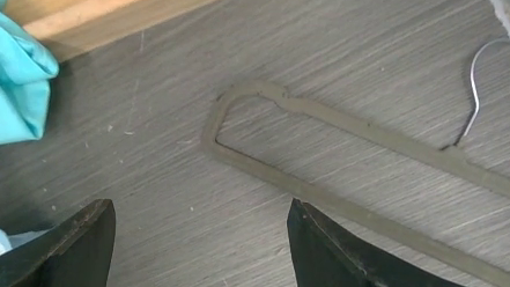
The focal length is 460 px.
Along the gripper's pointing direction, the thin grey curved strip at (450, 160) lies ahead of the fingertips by 116 mm.
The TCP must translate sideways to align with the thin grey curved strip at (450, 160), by 171 mm to the right.
